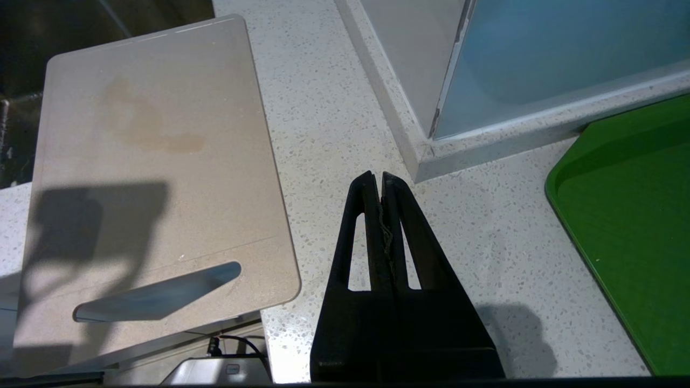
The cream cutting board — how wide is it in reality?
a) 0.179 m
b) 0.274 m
b
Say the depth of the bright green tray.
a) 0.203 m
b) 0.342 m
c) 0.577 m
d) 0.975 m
b
